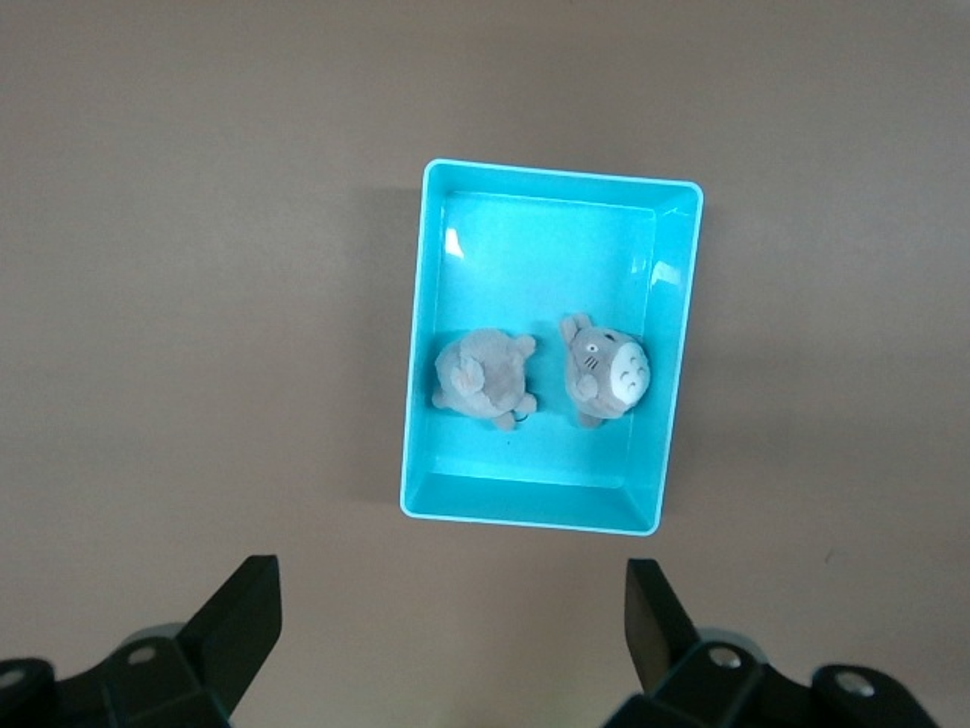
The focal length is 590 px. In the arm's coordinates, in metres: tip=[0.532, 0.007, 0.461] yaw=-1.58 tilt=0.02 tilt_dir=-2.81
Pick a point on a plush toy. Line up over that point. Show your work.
Plush toy: at (479, 367)
Going straight down, the gripper lands at: (476, 393)
Offset right in the image ≈ 0.003 m
Offset up in the image ≈ 0.023 m
Image right, in the arm's axes = (cos(yaw), sin(yaw)) = (cos(-1.58), sin(-1.58)) = (-0.009, -1.000)
Image up, in the arm's axes = (-sin(yaw), cos(yaw)) = (1.000, -0.009)
Move = offset right * image right + offset up * image up = 0.003 * (-0.009, -1.000) + 0.023 * (1.000, -0.009) = (0.023, -0.003) m
Goal = tip + move = (0.532, 0.007) + (0.023, -0.003) = (0.555, 0.004) m
Distance to move = sqrt(0.023^2 + (-0.003)^2) = 0.023 m
Lined up to begin with (within 0.02 m)? 0.023 >= 0.02, so no
